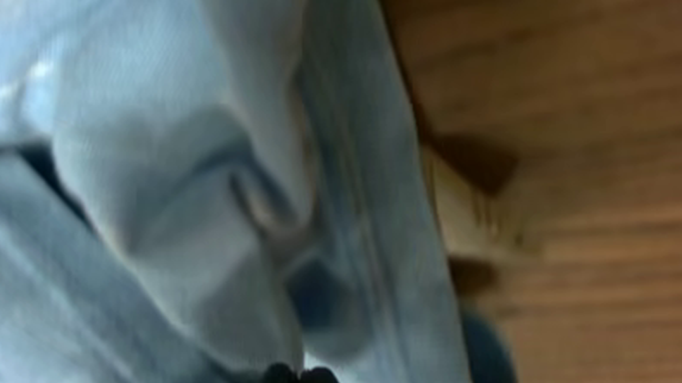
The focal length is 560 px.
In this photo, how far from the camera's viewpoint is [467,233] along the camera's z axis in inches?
5.54

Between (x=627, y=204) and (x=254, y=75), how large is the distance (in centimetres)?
9.3

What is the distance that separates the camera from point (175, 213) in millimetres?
119

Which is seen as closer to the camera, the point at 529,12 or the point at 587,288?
the point at 529,12

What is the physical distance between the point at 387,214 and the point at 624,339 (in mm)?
88

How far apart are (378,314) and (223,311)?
0.04 metres

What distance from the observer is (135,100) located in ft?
0.36

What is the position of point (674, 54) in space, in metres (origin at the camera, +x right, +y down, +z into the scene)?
(0.066, -0.027, 0.116)

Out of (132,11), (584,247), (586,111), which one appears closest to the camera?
(132,11)

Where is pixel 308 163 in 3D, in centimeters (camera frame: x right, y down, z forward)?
(-0.7, -0.6, 12.0)

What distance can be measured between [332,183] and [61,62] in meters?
0.06

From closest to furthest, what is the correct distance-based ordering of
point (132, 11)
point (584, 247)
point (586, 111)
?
point (132, 11) → point (586, 111) → point (584, 247)

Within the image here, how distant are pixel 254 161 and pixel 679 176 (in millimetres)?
96

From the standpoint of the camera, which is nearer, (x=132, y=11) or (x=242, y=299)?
(x=132, y=11)

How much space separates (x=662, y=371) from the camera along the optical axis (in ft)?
0.57

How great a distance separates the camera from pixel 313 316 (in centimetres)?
13.7

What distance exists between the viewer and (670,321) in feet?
0.52

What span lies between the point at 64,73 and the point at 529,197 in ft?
0.36

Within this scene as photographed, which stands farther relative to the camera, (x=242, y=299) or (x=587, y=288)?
(x=587, y=288)

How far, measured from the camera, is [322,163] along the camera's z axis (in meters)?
0.12

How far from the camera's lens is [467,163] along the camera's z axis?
0.13m

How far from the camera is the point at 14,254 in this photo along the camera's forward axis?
149 millimetres

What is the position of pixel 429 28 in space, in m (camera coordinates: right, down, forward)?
(0.018, -0.033, 0.115)
